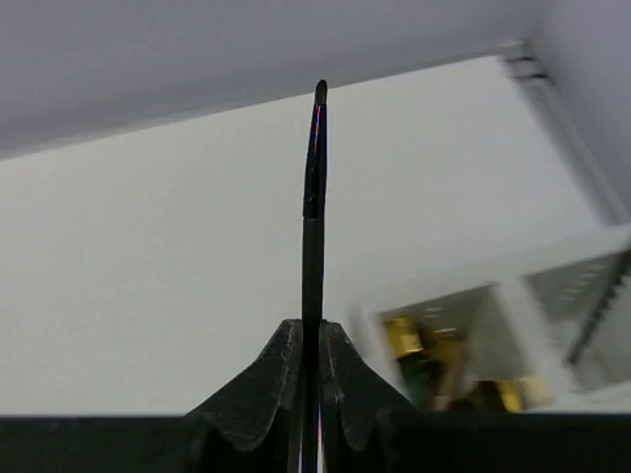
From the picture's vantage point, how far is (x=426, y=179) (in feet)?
1.660

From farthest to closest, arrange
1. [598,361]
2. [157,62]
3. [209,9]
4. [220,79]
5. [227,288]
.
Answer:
[220,79], [157,62], [209,9], [227,288], [598,361]

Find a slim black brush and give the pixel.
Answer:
[312,211]

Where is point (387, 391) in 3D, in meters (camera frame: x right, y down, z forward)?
(0.013, 0.028, 0.091)

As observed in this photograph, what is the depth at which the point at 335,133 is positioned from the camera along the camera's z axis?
53.9 centimetres

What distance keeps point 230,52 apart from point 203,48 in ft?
0.095

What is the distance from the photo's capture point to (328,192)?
1.647 feet

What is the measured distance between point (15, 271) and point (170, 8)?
0.283m

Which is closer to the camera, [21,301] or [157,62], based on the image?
[21,301]

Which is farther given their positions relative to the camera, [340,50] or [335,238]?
[340,50]

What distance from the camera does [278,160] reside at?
1.721 feet

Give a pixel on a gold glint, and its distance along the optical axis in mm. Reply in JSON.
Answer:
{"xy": [413, 336], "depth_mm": 315}

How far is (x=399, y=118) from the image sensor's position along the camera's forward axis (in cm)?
54.7

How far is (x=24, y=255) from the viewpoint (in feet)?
1.573

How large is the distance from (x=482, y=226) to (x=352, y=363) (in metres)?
0.400

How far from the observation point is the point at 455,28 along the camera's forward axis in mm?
580

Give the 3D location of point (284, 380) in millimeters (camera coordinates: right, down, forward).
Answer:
(-6, 27, 97)

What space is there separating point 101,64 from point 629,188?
1.785ft

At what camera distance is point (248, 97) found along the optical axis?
0.581 metres
